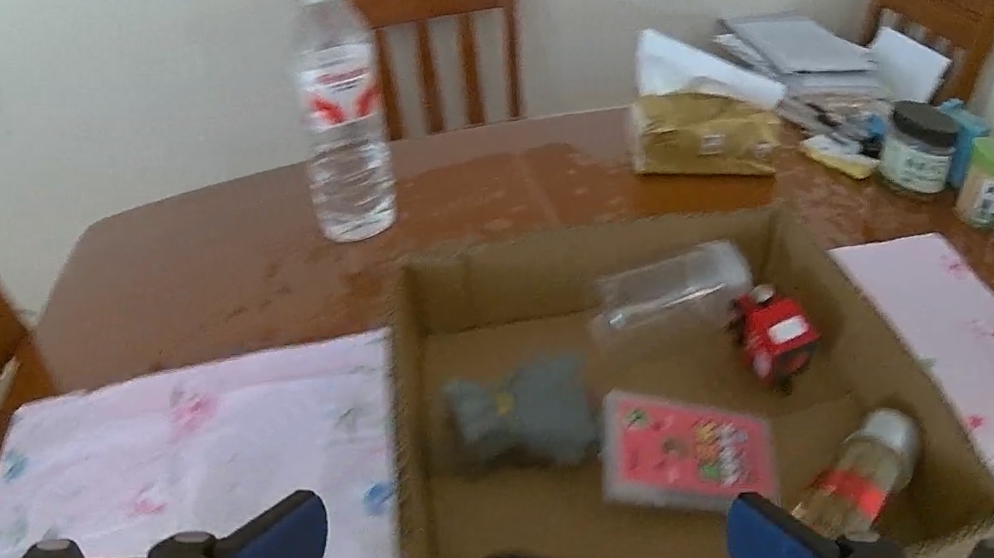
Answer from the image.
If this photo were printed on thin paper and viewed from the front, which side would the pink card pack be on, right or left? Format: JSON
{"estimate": "right"}
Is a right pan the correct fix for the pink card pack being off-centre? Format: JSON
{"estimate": "yes"}
